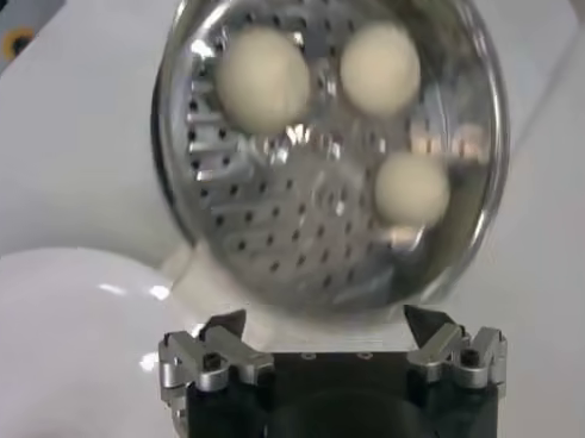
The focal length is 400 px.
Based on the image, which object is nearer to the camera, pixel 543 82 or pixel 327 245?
pixel 327 245

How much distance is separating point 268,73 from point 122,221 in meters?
0.246

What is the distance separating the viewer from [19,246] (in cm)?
40.1

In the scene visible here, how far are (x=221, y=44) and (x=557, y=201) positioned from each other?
0.543 m

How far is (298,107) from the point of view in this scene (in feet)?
1.015

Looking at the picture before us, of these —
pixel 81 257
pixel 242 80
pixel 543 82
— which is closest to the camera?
pixel 242 80

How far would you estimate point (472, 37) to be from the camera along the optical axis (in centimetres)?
33.4

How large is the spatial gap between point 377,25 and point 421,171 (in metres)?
0.134

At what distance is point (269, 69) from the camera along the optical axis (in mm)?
286

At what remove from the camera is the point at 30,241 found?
15.89 inches

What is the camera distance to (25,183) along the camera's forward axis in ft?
1.320

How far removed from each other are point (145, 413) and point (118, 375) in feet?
0.176

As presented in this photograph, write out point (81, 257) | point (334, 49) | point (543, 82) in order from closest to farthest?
point (334, 49), point (81, 257), point (543, 82)

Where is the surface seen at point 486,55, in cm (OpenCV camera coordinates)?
(16.8, -14.1, 33.3)

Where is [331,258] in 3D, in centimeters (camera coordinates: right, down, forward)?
(3.7, 3.7, 36.8)

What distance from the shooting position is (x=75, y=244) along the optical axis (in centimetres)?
41.7

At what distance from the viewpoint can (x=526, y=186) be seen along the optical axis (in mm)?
567

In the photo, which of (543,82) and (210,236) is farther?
(543,82)

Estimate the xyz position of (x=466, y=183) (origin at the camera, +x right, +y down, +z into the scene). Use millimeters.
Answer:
(157, -32, 349)

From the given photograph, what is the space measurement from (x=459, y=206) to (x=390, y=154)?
3.23 inches

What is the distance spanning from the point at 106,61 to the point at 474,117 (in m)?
0.378

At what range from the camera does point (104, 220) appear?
42.6 cm
